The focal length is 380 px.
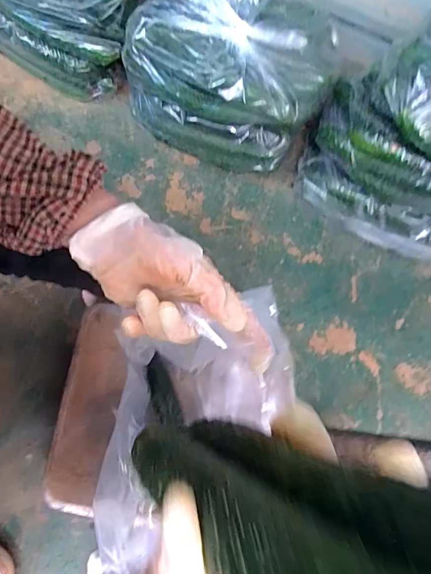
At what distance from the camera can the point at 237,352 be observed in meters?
0.553

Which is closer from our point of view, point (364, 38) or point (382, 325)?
point (382, 325)

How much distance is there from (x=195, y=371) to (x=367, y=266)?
51.7 centimetres

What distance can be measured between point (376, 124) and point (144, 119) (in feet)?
1.533

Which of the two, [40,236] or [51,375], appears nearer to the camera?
[40,236]

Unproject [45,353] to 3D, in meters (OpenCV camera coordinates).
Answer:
(-0.323, 0.124, 0.664)

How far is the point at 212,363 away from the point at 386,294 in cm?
49.7

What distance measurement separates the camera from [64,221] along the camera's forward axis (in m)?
0.244

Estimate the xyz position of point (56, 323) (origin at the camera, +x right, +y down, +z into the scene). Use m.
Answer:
(-0.307, 0.070, 0.676)

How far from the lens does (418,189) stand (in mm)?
746

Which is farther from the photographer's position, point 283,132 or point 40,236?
point 283,132

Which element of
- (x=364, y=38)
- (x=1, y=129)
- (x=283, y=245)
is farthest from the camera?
(x=364, y=38)

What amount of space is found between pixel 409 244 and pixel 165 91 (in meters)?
0.574

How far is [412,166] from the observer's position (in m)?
0.707

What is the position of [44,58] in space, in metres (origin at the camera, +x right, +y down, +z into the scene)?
(-0.399, -0.527, 0.825)

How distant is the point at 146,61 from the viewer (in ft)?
2.361

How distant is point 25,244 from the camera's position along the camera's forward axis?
0.244 metres

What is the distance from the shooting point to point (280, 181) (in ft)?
3.054

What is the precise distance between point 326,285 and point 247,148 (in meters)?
0.332

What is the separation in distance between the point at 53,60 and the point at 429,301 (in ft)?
3.223

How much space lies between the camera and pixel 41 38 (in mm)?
804

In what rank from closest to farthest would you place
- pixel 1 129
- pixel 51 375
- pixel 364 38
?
1. pixel 1 129
2. pixel 51 375
3. pixel 364 38

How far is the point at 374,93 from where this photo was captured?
72.0cm
